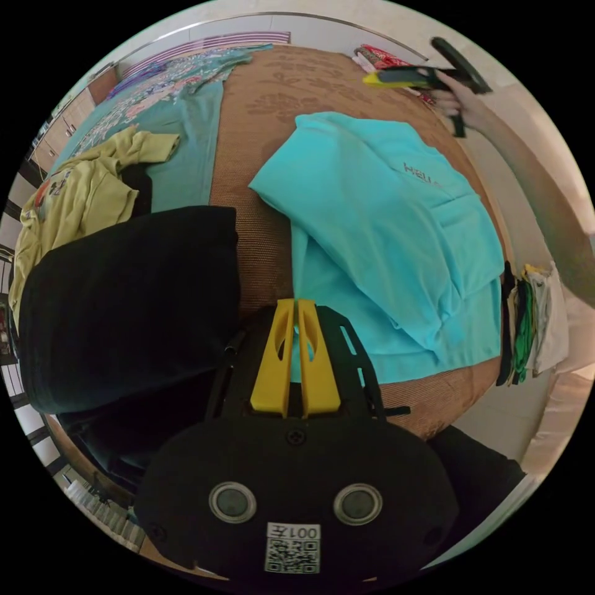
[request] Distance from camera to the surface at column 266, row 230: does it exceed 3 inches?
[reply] Yes
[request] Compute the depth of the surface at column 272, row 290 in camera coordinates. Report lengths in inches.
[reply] 8 inches
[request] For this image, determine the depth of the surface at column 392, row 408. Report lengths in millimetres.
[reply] 204 millimetres
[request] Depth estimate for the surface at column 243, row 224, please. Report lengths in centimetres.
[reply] 19 centimetres
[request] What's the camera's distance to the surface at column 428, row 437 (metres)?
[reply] 0.21 metres
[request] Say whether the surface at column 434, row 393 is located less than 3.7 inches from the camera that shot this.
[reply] No
